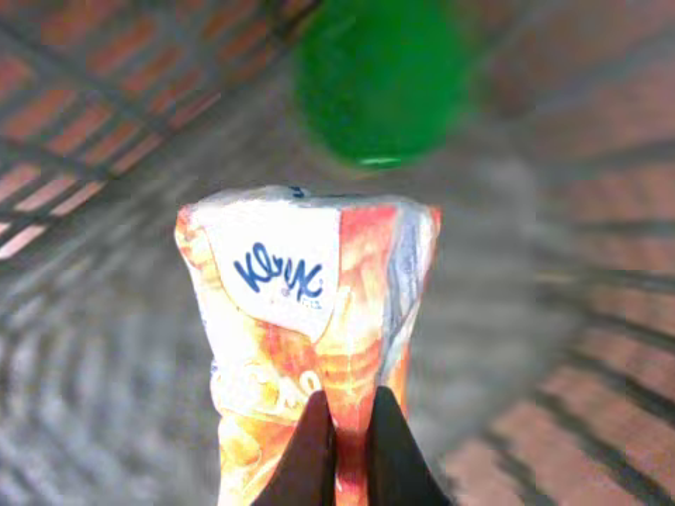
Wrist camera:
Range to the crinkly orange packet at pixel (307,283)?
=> Estimated at 102 mm.
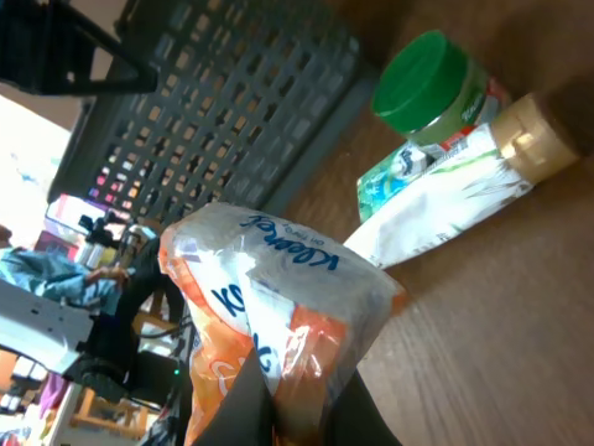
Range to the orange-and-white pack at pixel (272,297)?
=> Estimated at 75 mm.
